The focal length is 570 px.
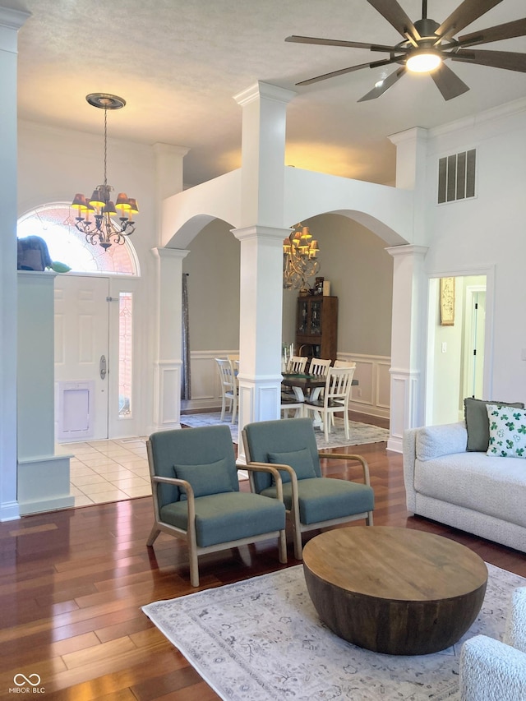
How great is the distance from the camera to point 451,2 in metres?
3.90

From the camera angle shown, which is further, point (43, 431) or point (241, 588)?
point (43, 431)

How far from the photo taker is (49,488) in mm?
4461

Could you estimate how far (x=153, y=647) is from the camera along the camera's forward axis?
258cm

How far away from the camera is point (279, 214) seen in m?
5.38

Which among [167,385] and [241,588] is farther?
[167,385]

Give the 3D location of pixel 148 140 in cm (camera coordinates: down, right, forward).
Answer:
(-256, -139, 690)

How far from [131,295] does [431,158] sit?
3.98m

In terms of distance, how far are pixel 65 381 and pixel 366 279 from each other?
5.10 metres

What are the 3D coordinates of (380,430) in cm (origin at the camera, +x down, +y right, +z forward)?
(112, 164, 797)

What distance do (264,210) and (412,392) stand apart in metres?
2.83

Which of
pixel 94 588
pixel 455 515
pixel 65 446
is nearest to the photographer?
pixel 94 588

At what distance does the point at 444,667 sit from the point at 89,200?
4705mm

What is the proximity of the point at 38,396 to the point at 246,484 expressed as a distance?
6.49 ft

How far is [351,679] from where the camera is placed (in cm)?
235

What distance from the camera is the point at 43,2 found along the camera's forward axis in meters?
3.93

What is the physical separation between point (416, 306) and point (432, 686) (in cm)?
486

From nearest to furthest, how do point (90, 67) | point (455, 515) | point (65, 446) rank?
point (455, 515) → point (90, 67) → point (65, 446)

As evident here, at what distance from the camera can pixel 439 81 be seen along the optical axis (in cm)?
328

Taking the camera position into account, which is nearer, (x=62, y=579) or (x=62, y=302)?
(x=62, y=579)

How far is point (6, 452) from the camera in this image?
424cm

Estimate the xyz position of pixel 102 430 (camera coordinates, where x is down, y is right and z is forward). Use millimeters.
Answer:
(990, -1996, 7055)

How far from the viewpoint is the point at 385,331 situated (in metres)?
9.05
